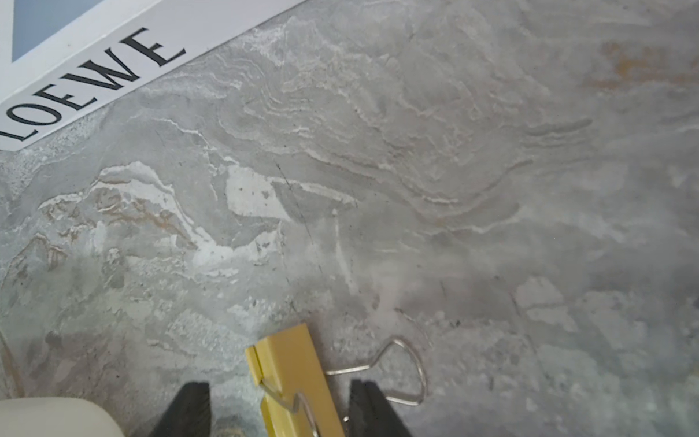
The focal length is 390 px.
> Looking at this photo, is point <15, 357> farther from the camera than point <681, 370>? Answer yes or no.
yes
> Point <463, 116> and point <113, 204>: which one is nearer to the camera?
point <463, 116>
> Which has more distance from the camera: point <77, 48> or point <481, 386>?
point <77, 48>
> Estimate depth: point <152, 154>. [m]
0.187
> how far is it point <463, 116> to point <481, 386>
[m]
0.082
